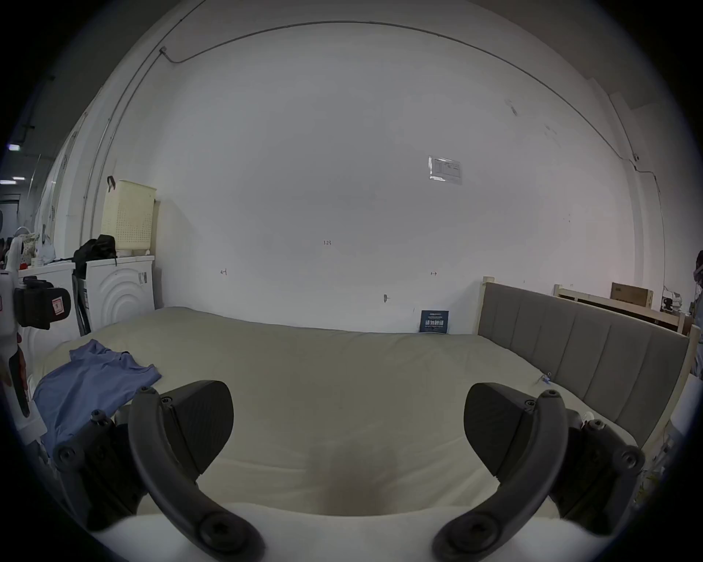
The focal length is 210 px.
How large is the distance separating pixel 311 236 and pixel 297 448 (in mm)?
959

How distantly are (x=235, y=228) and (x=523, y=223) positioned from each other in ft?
6.115

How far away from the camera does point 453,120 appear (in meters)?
0.996

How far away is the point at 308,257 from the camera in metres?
1.094

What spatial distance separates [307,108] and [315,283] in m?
1.097

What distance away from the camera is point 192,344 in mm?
666

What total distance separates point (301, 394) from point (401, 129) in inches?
54.83

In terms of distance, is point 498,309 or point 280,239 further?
point 280,239

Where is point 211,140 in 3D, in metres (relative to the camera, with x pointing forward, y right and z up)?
(0.985, -0.958, 0.963)

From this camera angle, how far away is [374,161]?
103.8 cm

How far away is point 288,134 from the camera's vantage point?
1003 millimetres

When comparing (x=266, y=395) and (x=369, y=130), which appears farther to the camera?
(x=369, y=130)

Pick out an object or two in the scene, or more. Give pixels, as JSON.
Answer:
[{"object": "grey padded headboard", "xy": [570, 353]}]

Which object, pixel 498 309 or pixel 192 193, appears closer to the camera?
pixel 498 309

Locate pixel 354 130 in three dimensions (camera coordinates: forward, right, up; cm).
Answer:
(101.1, 1.5, 88.1)

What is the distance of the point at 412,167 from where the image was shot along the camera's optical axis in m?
1.044

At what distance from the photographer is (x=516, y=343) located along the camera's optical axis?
0.695m

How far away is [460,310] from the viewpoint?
113.3 cm
